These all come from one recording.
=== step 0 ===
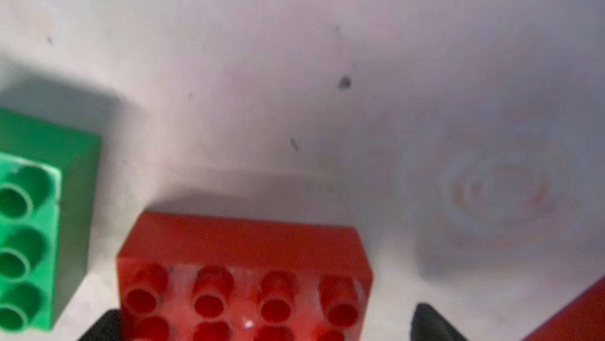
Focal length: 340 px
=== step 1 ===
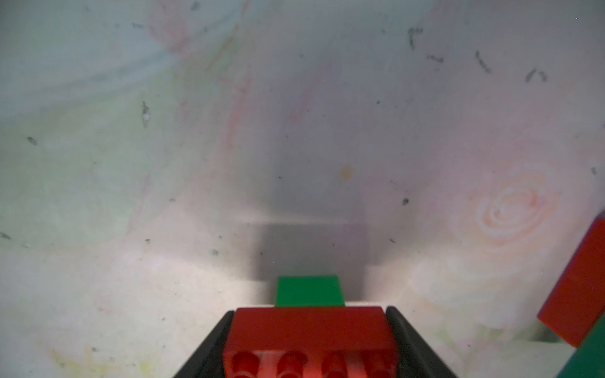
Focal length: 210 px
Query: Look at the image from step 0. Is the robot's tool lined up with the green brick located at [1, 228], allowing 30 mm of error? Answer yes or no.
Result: No
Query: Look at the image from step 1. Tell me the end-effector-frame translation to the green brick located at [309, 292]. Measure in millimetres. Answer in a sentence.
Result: In the end effector's own frame, reaching the green brick located at [309, 292] takes a move of 1 mm right, 2 mm up and 11 mm forward.
